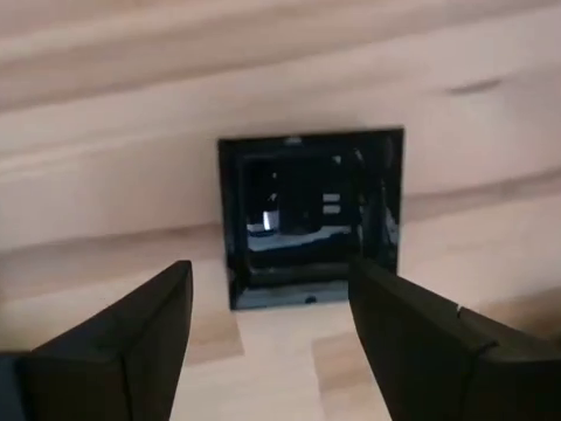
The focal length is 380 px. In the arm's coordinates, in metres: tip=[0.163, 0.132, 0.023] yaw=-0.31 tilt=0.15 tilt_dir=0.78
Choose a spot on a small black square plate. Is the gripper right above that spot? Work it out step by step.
Small black square plate: pixel (312, 185)
Going straight down, the gripper lands at: (261, 250)
Error right in the picture ≈ 0.018 m
Error up in the picture ≈ 0.024 m
Picture right, in the arm's axes = (cos(yaw), sin(yaw)) = (cos(-0.31), sin(-0.31)) = (0.952, -0.305)
Picture up, in the arm's axes = (-sin(yaw), cos(yaw)) = (0.305, 0.952)
Move = error right × picture right + error up × picture up = 0.018 × (0.952, -0.305) + 0.024 × (0.305, 0.952) = (0.024, 0.017) m
Target = tip + move = (0.163, 0.132) + (0.024, 0.017) = (0.187, 0.149) m
Distance to move = √(0.024² + 0.017²) = 0.029 m
Lined up (within 0.02 m)? 0.029 ≥ 0.02, so no
